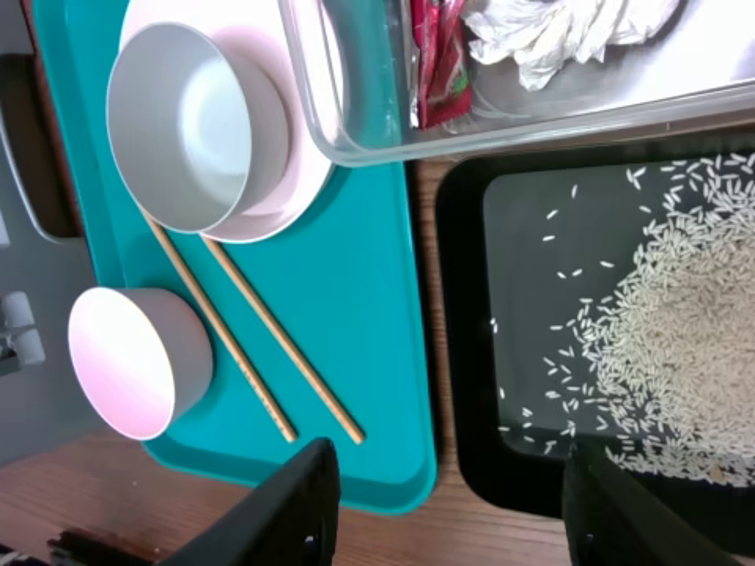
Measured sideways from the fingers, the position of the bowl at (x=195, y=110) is 6.9 inches left.
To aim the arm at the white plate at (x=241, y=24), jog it 5.2 inches left and 3.4 inches up.
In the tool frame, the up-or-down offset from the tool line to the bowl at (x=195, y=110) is 1.3 inches up.
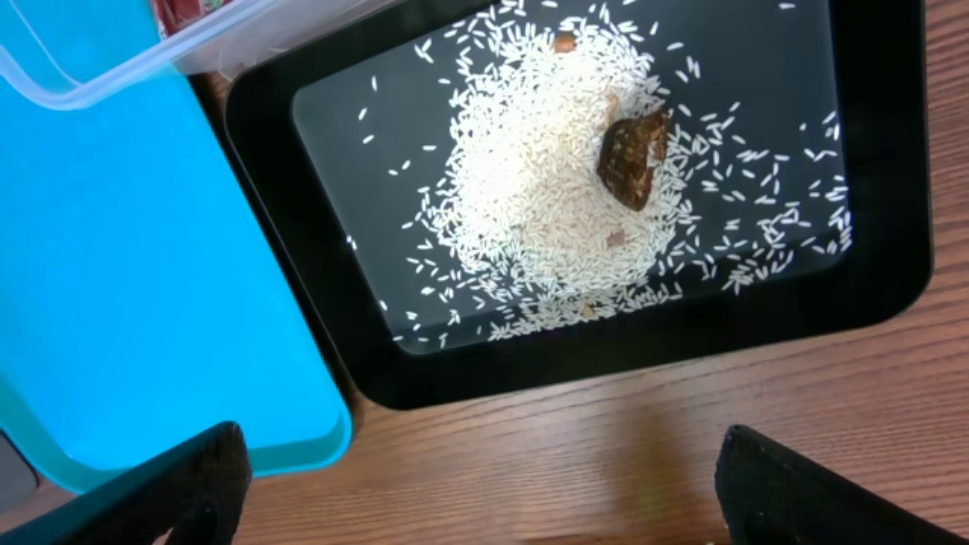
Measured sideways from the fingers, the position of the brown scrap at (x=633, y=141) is 2.5 inches right.
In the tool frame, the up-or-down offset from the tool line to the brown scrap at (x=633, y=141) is 1.4 inches up.
